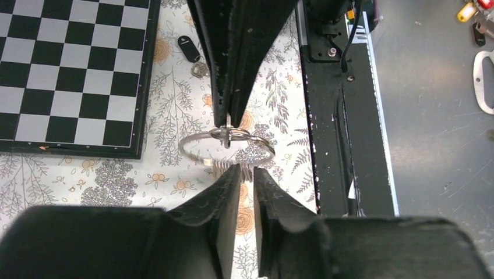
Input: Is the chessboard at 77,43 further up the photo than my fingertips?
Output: Yes.
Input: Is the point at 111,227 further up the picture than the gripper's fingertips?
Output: No.
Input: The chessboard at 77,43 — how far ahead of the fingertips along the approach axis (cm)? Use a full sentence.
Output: Ignoring sideways offset, the chessboard at 77,43 is ahead of the fingertips along the gripper's pointing direction by 25.2 centimeters.
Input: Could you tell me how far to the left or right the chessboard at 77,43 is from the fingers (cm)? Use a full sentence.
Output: The lateral move that lines the hand up with the chessboard at 77,43 is 24.0 centimeters to the left.
